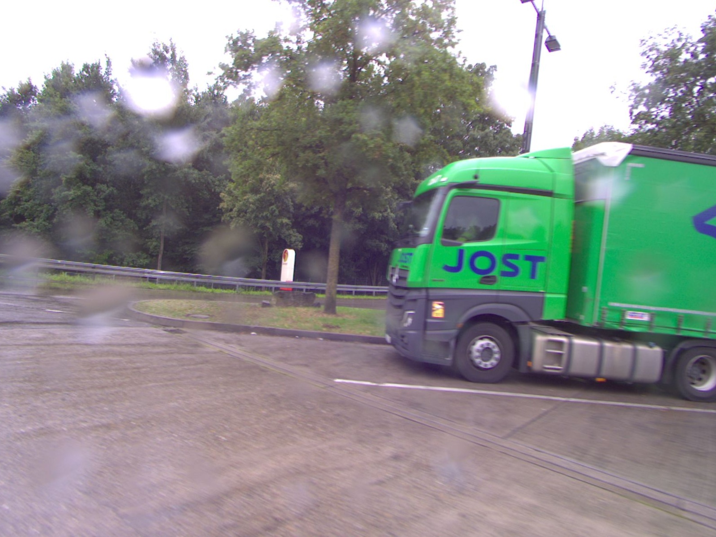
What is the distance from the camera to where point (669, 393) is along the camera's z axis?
312 inches

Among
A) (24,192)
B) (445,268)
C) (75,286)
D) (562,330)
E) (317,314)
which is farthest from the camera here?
(24,192)

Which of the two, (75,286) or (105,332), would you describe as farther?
(75,286)

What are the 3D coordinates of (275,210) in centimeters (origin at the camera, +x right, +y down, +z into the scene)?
(-470, -317, 2513)

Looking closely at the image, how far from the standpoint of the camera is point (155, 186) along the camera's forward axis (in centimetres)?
2997

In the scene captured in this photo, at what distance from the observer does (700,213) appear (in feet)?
24.6

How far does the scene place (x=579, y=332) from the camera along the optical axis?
26.6 ft

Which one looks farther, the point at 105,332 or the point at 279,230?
the point at 279,230

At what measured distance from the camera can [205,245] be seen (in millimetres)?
32032

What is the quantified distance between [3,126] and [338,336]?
37233mm

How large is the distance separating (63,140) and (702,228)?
33521mm

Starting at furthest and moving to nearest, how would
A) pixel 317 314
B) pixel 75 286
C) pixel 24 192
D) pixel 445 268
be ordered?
pixel 24 192 > pixel 75 286 > pixel 317 314 > pixel 445 268

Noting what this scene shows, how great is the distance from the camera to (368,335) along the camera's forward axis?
10044 mm

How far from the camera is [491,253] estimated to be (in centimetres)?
720

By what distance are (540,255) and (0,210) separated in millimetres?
39195

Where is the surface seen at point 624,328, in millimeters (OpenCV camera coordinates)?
(4395, 963, 7406)

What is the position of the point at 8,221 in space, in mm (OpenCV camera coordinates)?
(-25836, -3311, 32038)

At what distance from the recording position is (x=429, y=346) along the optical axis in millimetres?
7279

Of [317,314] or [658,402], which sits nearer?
[658,402]

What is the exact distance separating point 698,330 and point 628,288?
1487 millimetres

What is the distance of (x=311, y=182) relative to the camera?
1295cm

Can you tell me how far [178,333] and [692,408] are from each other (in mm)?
9192

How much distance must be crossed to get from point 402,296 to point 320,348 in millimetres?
2167
